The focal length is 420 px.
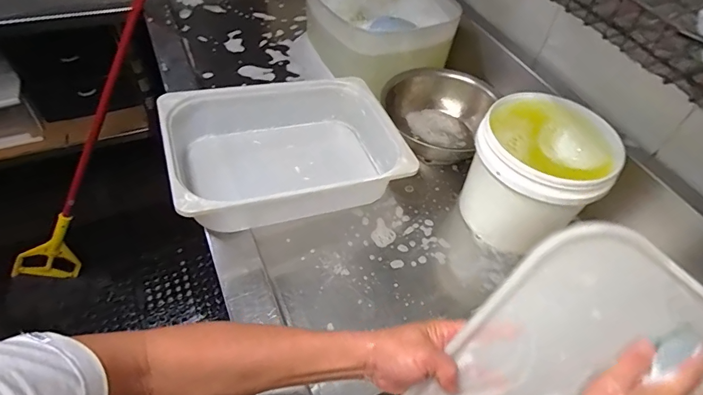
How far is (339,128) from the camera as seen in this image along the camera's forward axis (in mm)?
901

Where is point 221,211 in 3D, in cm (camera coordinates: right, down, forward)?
(-19.4, 2.0, 61.9)

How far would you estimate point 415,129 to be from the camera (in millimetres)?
966

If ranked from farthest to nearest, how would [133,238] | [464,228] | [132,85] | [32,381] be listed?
[133,238]
[132,85]
[464,228]
[32,381]

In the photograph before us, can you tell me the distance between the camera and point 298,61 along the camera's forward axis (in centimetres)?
105.2

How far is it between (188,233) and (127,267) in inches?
9.42

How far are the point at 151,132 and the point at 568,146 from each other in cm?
127.8

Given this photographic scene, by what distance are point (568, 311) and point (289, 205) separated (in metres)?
0.424

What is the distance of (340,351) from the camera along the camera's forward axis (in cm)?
42.9

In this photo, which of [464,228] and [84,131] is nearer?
[464,228]

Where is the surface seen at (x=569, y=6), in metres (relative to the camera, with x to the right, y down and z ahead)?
(0.223, -0.196, 0.426)

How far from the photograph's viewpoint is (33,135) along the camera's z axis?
4.265 ft

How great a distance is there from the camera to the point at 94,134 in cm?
137.9

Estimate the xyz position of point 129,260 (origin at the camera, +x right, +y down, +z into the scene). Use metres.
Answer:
(-0.788, 0.224, 1.476)

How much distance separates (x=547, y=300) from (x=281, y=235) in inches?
18.03

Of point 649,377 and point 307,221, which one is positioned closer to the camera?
point 649,377

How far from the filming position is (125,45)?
3.831 feet

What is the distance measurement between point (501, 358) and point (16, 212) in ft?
5.258

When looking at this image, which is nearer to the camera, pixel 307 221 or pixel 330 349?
pixel 330 349

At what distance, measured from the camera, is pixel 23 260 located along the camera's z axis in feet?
4.362

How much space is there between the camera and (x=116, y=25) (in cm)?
111.5

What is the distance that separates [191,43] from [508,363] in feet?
3.355

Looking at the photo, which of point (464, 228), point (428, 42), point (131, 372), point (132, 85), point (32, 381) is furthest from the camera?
point (132, 85)
